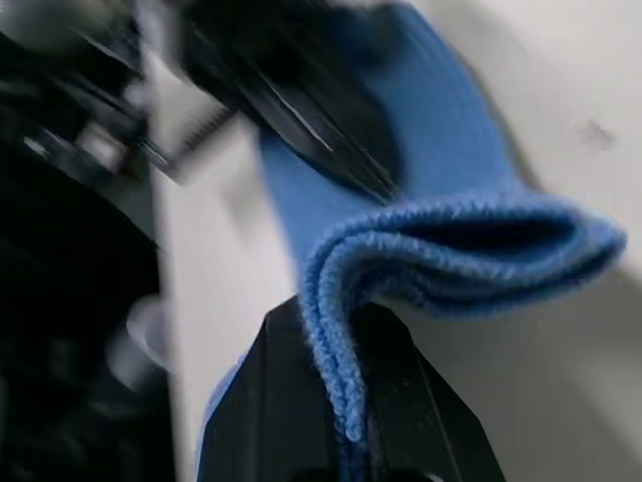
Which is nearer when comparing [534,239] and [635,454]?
[534,239]

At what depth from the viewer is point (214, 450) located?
59 mm

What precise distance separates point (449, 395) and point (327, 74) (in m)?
0.124

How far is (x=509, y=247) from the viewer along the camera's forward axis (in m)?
0.077

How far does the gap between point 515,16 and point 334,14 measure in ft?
0.207

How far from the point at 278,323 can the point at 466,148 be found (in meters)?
0.098

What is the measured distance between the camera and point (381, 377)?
0.067 m

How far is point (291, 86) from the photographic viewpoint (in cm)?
16.4

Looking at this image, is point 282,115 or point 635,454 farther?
point 282,115

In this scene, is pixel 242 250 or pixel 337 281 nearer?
pixel 337 281

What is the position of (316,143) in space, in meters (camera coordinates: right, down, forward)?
(-0.002, -0.029, 0.159)

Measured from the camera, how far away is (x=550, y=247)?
0.076 meters

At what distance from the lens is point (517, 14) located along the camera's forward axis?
0.619ft

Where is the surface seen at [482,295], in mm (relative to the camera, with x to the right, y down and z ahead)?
(25, 9, 83)

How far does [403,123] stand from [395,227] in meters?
0.096

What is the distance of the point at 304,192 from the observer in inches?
6.63

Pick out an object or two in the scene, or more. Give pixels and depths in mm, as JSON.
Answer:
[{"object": "folded fabric", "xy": [454, 226], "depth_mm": 74}]

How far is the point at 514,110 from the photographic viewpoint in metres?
0.169
